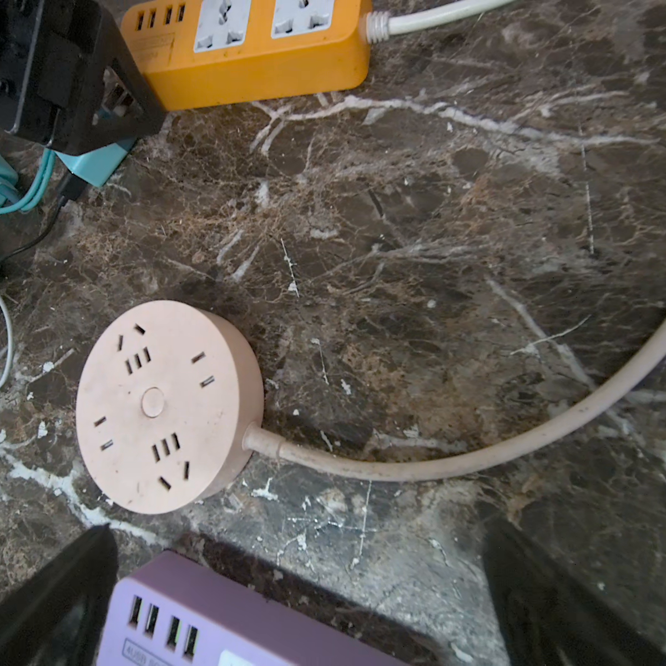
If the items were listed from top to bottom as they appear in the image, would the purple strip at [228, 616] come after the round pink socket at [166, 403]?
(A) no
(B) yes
B
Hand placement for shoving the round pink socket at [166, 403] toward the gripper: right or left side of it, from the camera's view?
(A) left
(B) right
A
